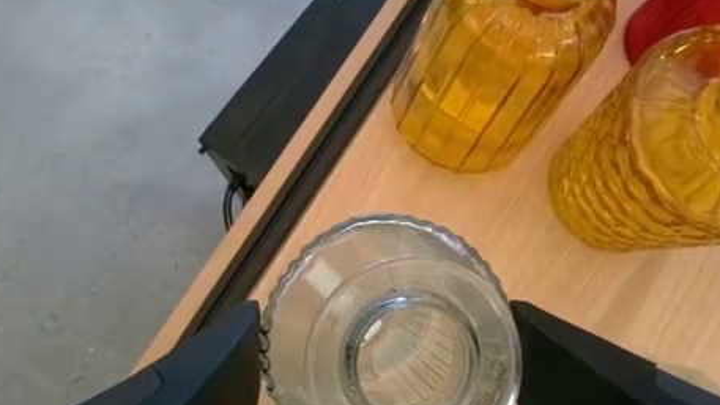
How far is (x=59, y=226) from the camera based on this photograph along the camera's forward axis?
1.15 metres

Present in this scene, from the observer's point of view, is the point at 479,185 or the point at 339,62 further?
the point at 339,62

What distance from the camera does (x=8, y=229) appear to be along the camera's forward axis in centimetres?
114.4

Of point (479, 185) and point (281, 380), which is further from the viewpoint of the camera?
point (479, 185)

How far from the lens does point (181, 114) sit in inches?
48.65

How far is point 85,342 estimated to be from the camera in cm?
108.5

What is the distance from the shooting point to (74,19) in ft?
4.23

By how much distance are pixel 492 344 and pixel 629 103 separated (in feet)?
0.39

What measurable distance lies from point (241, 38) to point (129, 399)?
1.34 metres

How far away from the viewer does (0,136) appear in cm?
120.1

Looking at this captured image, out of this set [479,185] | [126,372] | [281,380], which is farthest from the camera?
[126,372]

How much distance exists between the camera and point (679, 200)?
0.537ft

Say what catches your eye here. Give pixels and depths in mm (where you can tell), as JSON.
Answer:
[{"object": "clear vase", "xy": [389, 361]}, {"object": "shelf", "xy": [709, 323], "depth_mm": 225}]

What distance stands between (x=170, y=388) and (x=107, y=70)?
138.5cm

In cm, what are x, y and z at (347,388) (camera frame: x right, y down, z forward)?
(-0.2, 3.3, 8.8)

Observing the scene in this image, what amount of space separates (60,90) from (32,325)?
22.54 inches

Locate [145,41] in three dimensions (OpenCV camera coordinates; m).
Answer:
(-0.543, -0.405, 1.282)

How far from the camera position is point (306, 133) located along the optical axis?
375mm
